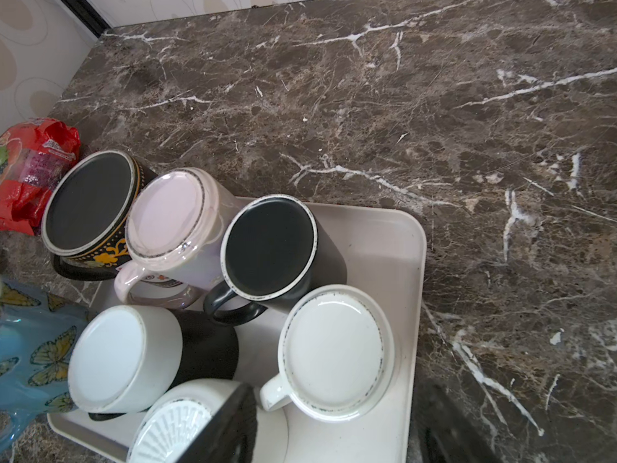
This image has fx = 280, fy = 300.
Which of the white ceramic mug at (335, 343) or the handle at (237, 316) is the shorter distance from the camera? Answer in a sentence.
That's the white ceramic mug.
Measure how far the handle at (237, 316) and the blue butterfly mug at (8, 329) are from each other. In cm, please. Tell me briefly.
Just about 16.5 centimetres.
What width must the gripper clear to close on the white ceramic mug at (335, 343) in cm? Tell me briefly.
Close to 7.9 centimetres.
